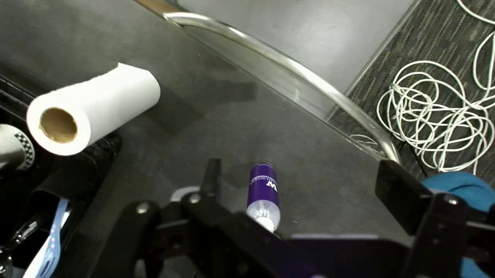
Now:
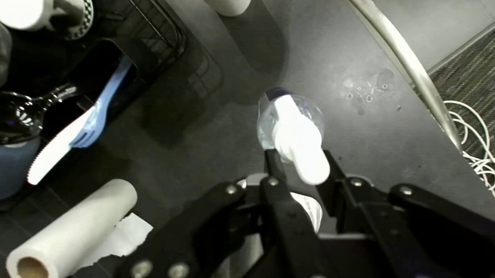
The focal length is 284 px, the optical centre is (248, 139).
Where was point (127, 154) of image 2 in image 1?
[106, 236]
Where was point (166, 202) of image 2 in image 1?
hidden
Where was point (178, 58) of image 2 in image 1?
[116, 154]
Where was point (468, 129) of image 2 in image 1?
[439, 84]
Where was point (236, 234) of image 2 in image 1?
on the gripper
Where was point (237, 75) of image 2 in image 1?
[171, 151]
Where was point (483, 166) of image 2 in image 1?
[465, 114]
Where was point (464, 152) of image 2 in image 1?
[441, 105]
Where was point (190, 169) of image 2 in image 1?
hidden
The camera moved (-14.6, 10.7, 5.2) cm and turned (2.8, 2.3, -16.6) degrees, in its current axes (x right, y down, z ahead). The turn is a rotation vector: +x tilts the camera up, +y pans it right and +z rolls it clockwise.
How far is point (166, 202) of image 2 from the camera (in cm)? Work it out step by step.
Same point in image 1: hidden, so can't triangulate
Depth ≈ 53.4 cm
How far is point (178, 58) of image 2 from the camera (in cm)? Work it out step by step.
Same point in image 1: (116, 154)
Lens distortion: small
Without the rotation = (116, 154) rotated by (-2.8, -2.3, 16.6) degrees = (101, 127)
Shift in x = 101 - 178 = -77 px
Pixels from centre = 101 - 248 = -147 px
Depth = (focal length * move right - pixels from centre * move ahead) / shift = (284 * (-14.6) - (-147) * 5.2) / (-77) = (-4146.4 - (-764.4)) / (-77) = -3382 / (-77) = 43.9 cm
